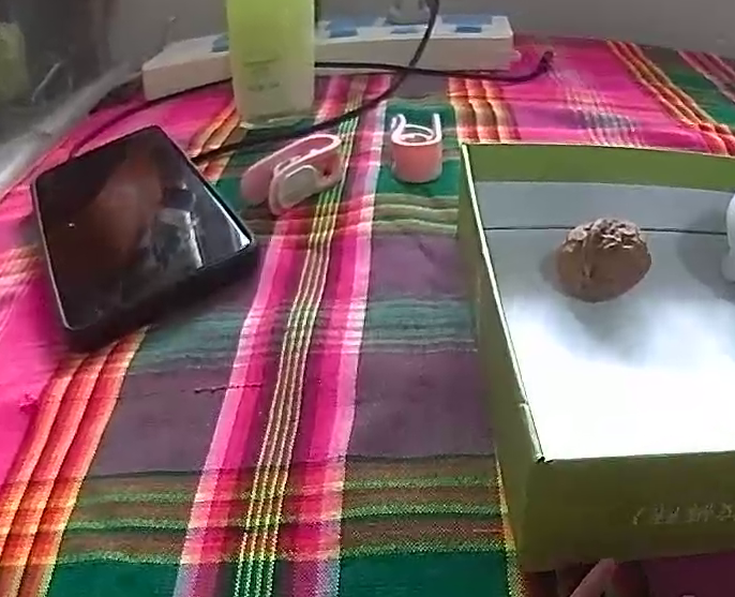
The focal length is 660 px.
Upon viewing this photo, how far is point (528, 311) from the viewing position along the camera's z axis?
0.650 ft

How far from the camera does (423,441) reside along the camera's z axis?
0.526ft

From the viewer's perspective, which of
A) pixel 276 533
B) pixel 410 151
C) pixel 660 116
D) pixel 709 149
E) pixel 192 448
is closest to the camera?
pixel 276 533

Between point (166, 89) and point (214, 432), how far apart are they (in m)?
0.35

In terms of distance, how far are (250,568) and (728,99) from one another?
42.4cm

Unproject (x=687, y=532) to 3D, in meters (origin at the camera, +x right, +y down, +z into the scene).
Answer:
(0.065, 0.046, 0.116)

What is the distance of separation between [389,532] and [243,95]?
274 mm

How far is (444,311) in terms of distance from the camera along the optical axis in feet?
0.67

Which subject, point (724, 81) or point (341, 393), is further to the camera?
point (724, 81)

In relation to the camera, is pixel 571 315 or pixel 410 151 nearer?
pixel 571 315

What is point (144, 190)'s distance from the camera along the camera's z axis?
0.28m

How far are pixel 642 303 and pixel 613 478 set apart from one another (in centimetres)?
10.6

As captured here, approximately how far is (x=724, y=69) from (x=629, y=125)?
0.23m

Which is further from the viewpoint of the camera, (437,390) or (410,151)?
(410,151)

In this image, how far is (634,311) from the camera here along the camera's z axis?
195mm

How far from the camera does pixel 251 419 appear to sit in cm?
17.5

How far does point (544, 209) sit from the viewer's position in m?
0.23

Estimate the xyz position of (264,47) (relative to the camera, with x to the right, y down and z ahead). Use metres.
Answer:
(-0.060, -0.134, 0.332)

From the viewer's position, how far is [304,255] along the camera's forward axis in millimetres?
241

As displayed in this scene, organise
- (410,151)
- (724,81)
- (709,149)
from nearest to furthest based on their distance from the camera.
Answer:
(410,151), (709,149), (724,81)

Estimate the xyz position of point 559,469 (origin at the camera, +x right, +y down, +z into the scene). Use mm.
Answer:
(32, 29, 106)

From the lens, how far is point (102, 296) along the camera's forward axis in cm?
22.0

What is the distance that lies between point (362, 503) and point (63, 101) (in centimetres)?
50.0
